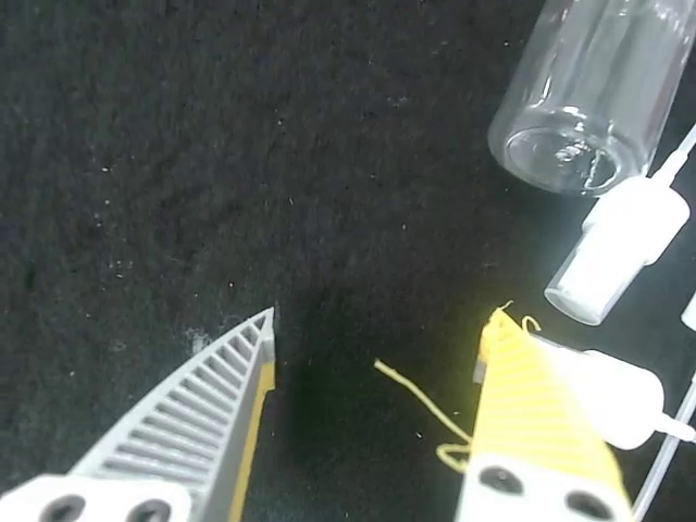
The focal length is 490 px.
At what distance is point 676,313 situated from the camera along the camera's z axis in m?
0.152

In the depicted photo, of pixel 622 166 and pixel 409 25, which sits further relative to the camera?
pixel 409 25

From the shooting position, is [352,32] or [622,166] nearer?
[622,166]

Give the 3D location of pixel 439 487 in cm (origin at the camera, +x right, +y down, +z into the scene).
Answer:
(2.9, 6.5, 13.8)

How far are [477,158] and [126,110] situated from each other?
0.354 feet

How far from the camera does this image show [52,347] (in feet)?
0.446

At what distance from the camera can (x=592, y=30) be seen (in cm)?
12.7

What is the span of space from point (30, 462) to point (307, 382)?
7.5cm

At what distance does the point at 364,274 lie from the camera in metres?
0.146

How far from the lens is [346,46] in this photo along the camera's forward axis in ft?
0.518

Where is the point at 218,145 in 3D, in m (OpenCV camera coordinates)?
(-0.035, -0.033, 0.149)

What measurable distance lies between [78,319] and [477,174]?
0.407 feet

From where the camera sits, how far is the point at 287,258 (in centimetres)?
14.5

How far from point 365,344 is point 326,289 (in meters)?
0.019

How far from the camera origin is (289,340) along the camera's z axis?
0.141m

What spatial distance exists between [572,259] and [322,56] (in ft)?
0.321

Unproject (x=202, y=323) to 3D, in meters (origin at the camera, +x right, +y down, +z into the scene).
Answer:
(-0.037, 0.020, 0.140)

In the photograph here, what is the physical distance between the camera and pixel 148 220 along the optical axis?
0.471ft

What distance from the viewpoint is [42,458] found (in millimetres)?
131

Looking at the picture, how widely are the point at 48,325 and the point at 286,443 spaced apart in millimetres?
73
